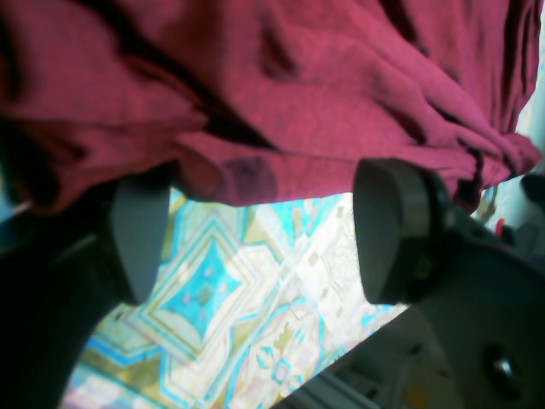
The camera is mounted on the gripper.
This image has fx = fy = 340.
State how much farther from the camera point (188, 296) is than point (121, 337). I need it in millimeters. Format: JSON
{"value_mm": 21}
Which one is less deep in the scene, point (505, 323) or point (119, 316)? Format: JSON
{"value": "point (505, 323)"}
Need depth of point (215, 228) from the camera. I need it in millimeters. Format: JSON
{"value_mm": 140}
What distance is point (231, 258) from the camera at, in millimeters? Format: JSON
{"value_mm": 152}
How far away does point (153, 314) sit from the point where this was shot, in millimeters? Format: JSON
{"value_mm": 123}
